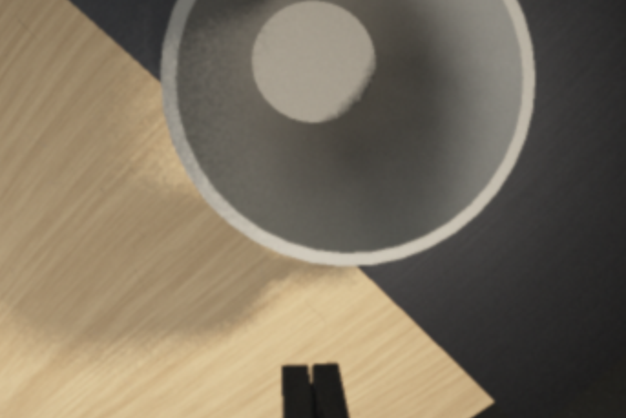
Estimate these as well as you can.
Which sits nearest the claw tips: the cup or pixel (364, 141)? Go with pixel (364, 141).
